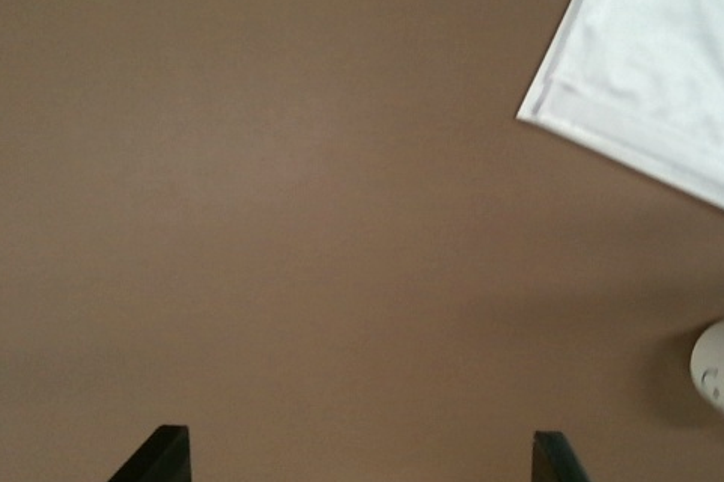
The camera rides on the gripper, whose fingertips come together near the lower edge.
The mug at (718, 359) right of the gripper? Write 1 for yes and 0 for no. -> 1
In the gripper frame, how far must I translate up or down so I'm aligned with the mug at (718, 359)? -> Move 0.073 m down.
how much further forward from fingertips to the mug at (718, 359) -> 0.337 m in the pointing direction.
